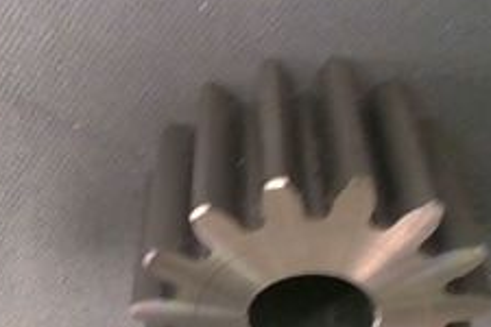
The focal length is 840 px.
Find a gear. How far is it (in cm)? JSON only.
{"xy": [321, 304], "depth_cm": 10.5}
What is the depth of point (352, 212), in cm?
8.7
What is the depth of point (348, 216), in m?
0.088
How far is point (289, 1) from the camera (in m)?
0.099
